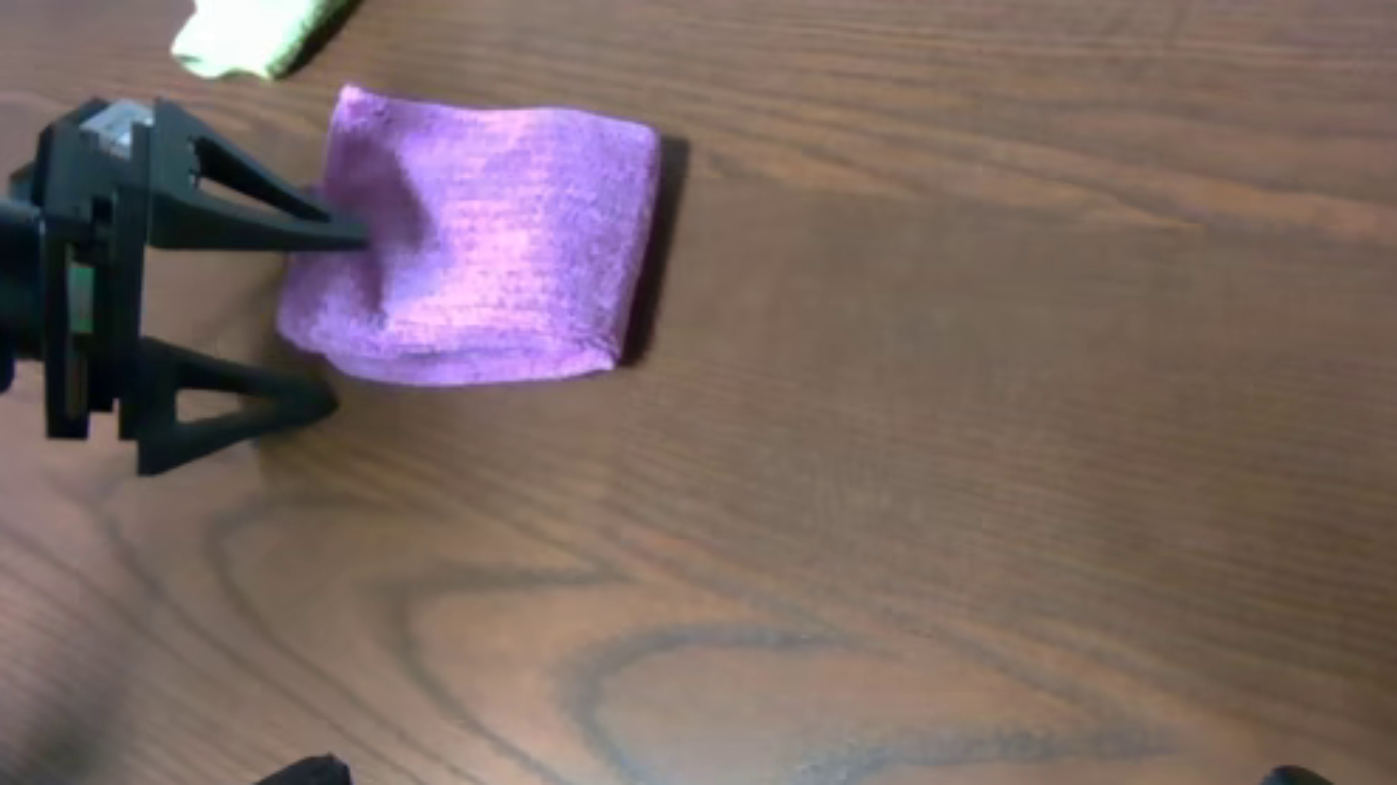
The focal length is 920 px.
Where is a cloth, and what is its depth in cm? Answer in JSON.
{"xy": [503, 196], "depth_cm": 37.4}
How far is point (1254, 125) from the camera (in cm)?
33.1
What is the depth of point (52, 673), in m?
0.407
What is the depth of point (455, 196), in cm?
38.2
